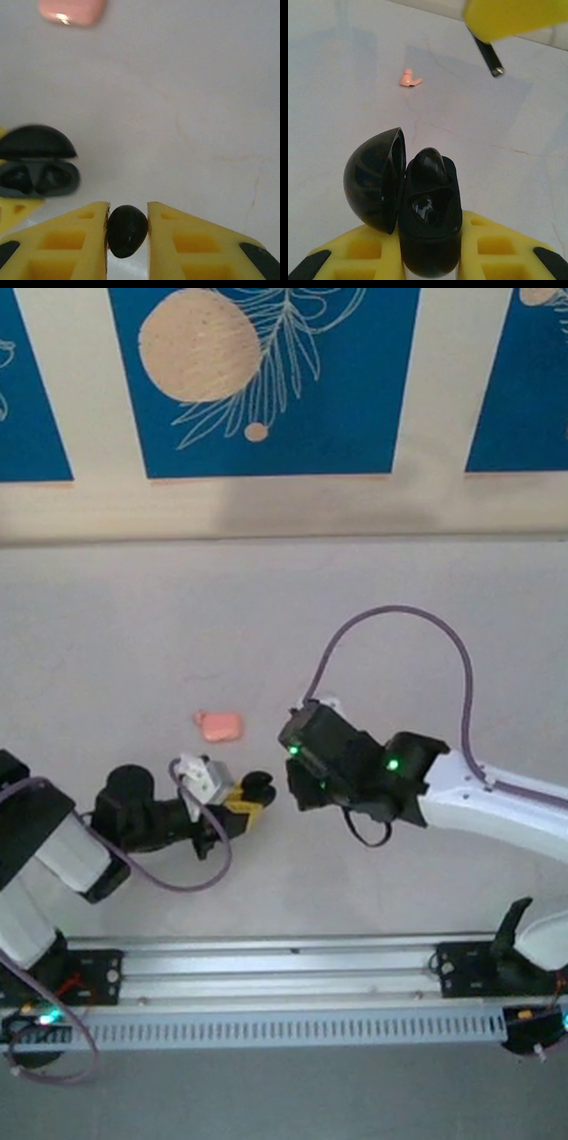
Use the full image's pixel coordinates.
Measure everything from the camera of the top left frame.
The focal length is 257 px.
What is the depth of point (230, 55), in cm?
21.1
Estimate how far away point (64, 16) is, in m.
0.226
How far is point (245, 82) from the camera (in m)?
0.206
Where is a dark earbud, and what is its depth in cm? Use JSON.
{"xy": [127, 229], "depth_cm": 8.3}
